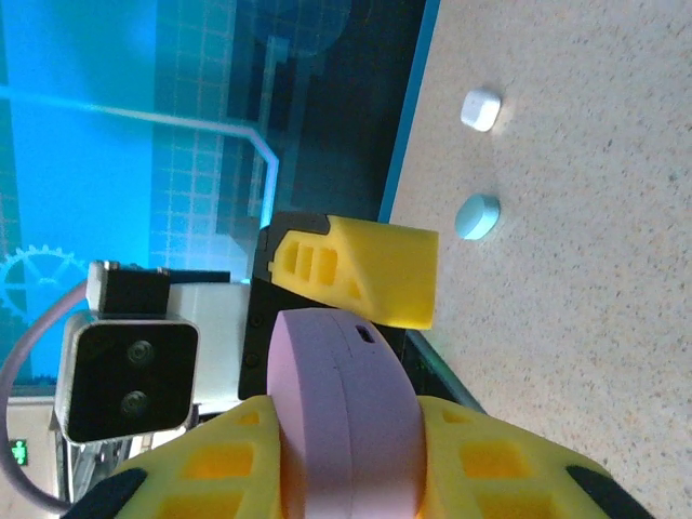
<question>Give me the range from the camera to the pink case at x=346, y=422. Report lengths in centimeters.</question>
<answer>7.3 centimeters</answer>
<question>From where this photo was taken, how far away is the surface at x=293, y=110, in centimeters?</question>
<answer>71.9 centimeters</answer>
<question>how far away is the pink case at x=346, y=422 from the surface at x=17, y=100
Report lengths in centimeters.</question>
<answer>76.9 centimeters</answer>
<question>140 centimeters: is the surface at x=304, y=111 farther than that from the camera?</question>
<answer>nope</answer>
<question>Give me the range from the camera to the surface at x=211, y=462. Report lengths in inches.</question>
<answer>2.8 inches</answer>
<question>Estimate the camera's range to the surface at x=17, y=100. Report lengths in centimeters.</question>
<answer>61.1 centimeters</answer>
